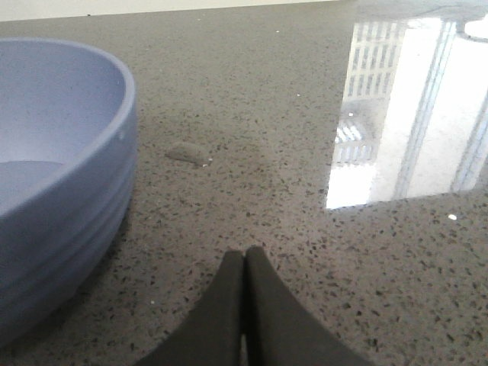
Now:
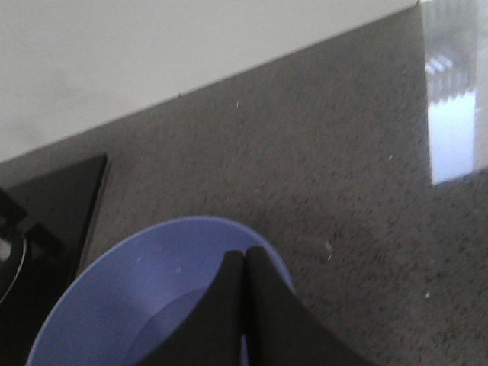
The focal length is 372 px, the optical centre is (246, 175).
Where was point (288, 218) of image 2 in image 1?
[170, 127]
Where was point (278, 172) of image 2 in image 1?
[174, 89]
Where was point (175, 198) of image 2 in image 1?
hidden
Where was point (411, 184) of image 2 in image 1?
[313, 117]
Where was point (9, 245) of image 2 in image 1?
out of view
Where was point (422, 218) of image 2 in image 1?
[317, 144]
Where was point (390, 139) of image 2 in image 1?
[302, 81]
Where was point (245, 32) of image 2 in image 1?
out of view
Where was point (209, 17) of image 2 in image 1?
out of view
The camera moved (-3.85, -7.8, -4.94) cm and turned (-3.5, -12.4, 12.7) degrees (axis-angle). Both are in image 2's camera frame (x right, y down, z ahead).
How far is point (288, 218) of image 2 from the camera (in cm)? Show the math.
Match in image 1: (170, 127)
Lens distortion: small
Corrected for the turn = (170, 127) rotated by (3.5, 12.4, -12.7) degrees = (240, 114)
Disparity in y = 114 − 218 = -104 px
Pixels from centre = 114 − 175 = -61 px
Depth = (focal length × move down − pixels from centre × move ahead) / disparity = (372 × (-7.8) − (-61) × (-4.94)) / (-104) = (-2901.6 − 301.34) / (-104) = -3202.94 / (-104) = 30.8 cm
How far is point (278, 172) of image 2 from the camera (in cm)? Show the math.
Match in image 1: (174, 89)
Lens distortion: small
Corrected for the turn = (174, 89) rotated by (3.5, 12.4, -12.7) degrees = (235, 76)
Disparity in y = 76 − 172 = -96 px
Pixels from centre = 76 − 175 = -99 px
Depth = (focal length × move down − pixels from centre × move ahead) / disparity = (372 × (-7.8) − (-99) × (-4.94)) / (-96) = (-2901.6 − 489.06) / (-96) = -3390.66 / (-96) = 35.3 cm
